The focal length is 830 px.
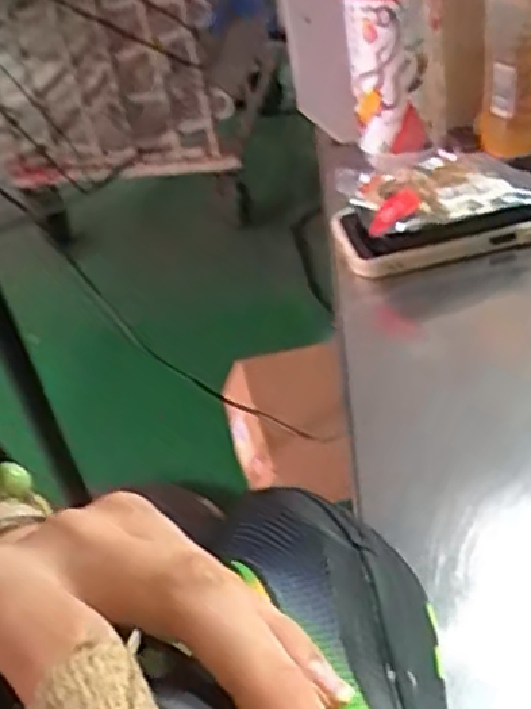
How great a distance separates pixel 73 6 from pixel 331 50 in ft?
4.858

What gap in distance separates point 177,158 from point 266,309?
0.392 meters

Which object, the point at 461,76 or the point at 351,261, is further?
the point at 461,76

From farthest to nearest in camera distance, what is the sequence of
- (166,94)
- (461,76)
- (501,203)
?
(166,94)
(461,76)
(501,203)

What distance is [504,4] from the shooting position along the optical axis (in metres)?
0.567

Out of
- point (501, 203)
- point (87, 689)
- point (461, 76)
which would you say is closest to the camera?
point (87, 689)

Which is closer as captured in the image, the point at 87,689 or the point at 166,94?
the point at 87,689

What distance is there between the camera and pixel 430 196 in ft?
1.631

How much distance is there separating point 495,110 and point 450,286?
0.164 metres

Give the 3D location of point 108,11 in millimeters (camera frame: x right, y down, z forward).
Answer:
(-307, -693, 1919)

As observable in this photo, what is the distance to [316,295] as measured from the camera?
6.521ft

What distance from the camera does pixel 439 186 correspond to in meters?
0.500

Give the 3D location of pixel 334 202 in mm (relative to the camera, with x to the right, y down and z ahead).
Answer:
(54, -111, 641)

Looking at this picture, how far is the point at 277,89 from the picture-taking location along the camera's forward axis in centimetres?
265.8

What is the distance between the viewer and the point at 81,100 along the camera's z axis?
6.767 ft

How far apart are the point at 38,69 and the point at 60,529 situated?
6.592ft

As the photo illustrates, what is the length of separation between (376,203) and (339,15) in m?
0.161

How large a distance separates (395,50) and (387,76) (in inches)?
0.65

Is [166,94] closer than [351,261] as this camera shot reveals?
No

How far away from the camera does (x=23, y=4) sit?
196.8 centimetres

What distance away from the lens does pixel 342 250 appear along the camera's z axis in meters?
0.528

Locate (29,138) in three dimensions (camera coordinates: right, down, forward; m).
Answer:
(-0.533, -0.485, 2.142)

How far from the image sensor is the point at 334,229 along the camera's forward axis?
1.833ft
